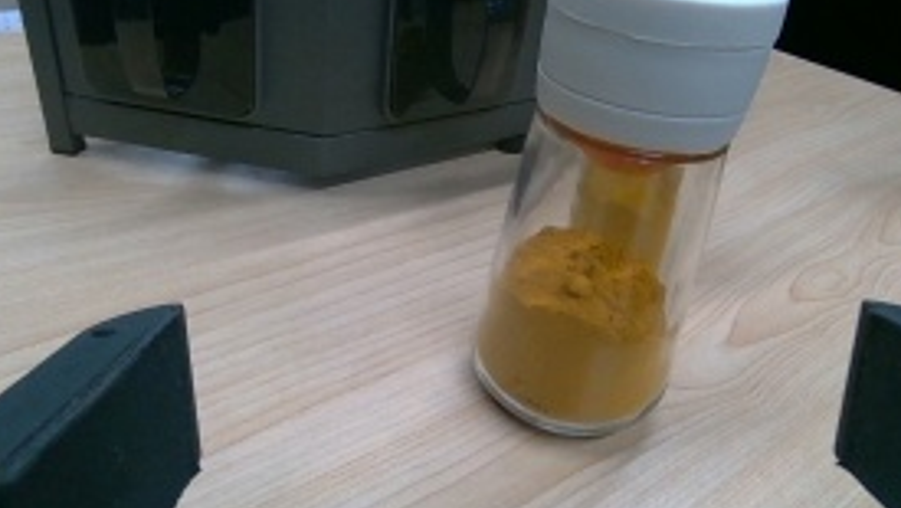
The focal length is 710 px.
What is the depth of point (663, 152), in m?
0.174
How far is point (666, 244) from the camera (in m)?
0.191
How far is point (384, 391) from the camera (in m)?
0.237
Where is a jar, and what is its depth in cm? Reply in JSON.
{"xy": [663, 21], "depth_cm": 15.5}
